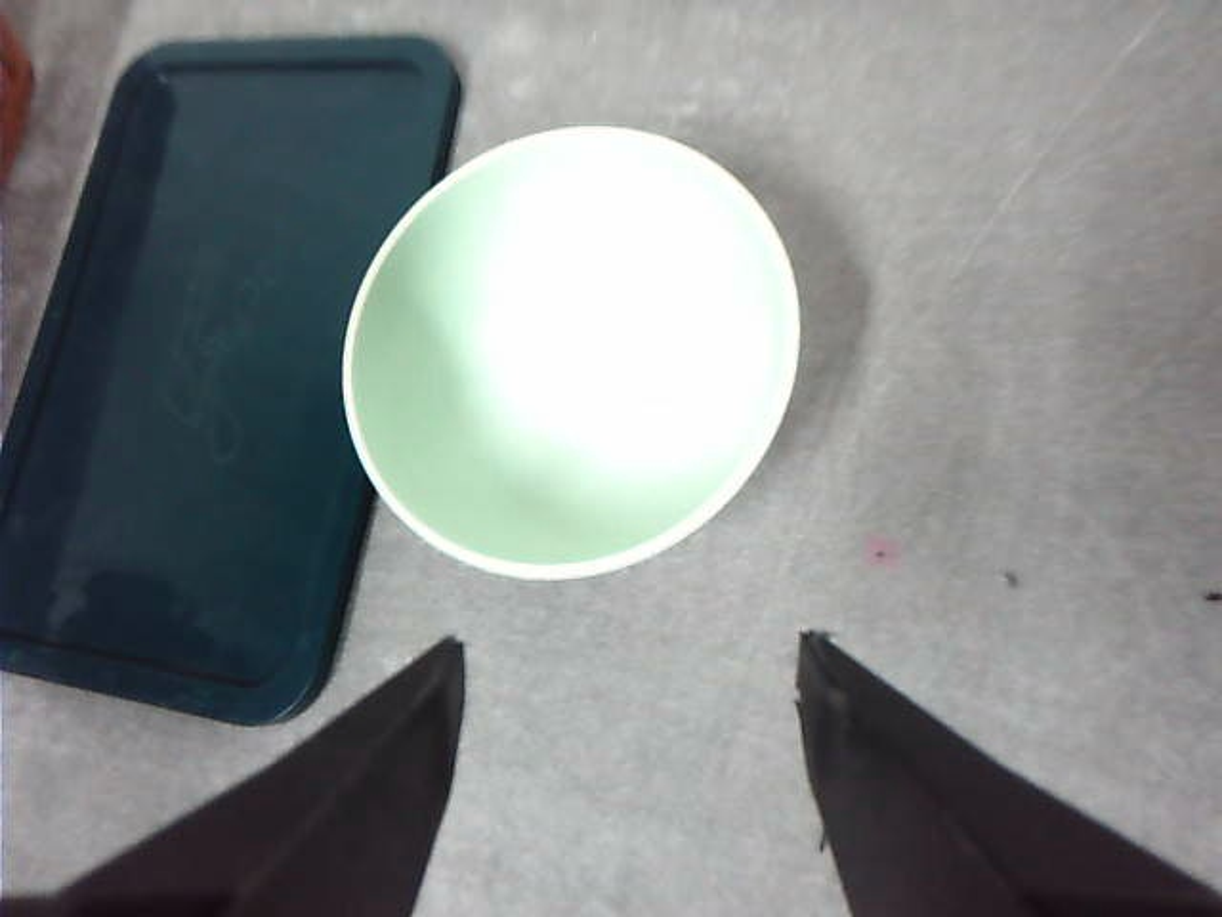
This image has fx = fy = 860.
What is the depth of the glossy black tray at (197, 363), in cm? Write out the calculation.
True size ≈ 26.5 cm
Edge pixels: (139, 699), (283, 38)
Size in pixels = √((283 − 139)² + (699 − 38)²) = 677 px
Distance = focal length × true size ÷ size in pixels = 860 × 26.5 ÷ 677 = 33.7 cm
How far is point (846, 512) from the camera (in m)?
0.273
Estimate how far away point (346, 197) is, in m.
0.338
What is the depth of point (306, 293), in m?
0.332
